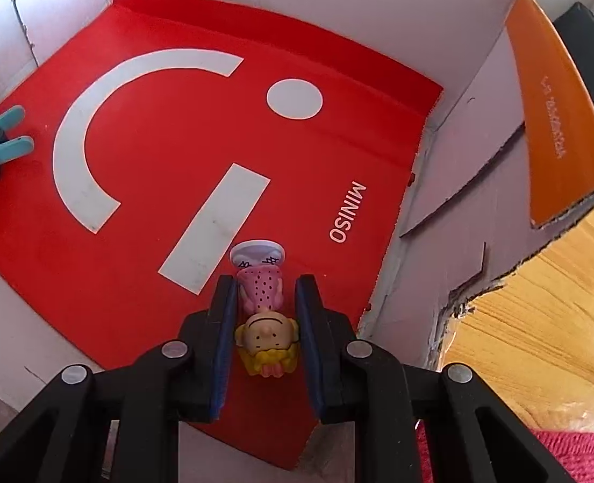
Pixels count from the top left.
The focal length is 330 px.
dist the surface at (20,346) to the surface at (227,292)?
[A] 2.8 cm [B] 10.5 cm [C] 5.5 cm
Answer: [B]
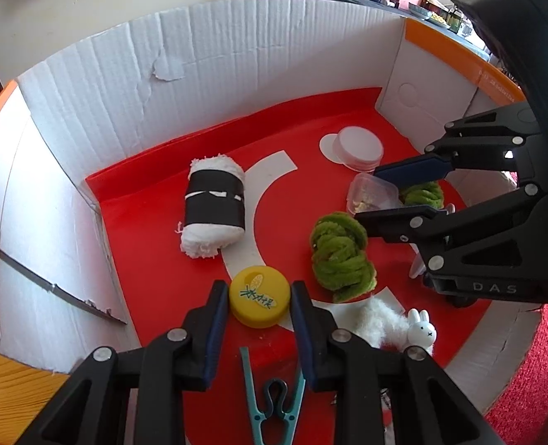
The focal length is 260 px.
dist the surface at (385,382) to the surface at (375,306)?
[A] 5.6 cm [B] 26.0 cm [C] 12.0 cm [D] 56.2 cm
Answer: [A]
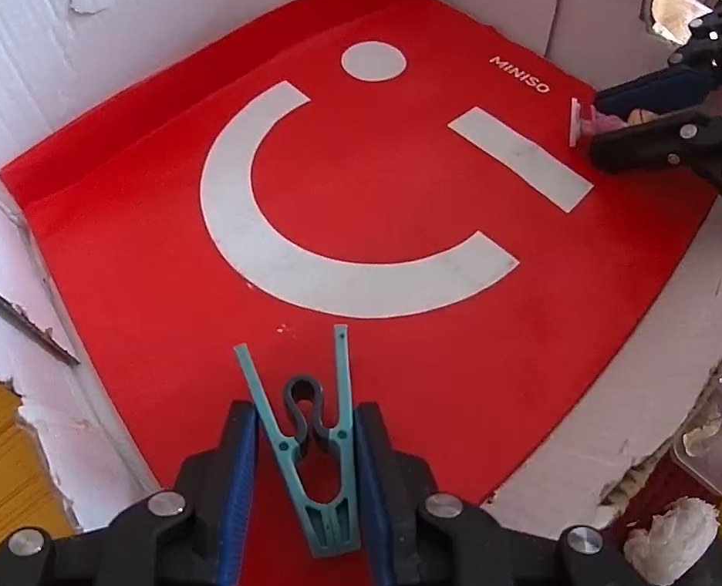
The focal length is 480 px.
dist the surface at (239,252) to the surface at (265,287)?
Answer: 1.8 cm
